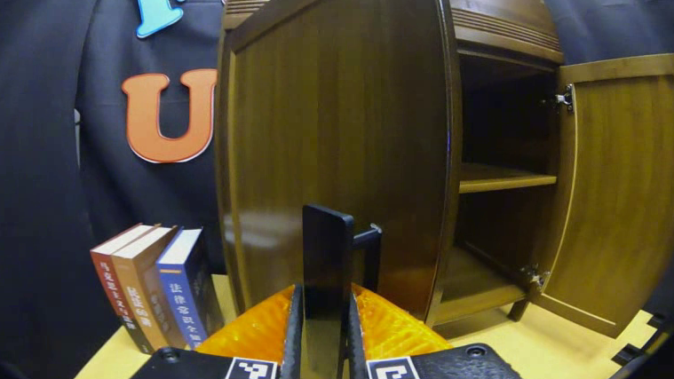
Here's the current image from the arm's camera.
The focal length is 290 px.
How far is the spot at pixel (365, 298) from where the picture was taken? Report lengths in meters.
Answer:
0.128 m
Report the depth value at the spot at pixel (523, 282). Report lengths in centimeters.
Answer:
48.3 cm
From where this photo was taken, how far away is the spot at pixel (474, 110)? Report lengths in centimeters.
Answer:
65.5 cm
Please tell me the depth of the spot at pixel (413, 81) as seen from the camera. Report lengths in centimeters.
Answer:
12.9 cm
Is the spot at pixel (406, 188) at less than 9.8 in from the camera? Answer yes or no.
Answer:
yes
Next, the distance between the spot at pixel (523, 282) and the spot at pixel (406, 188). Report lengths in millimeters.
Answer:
549 mm
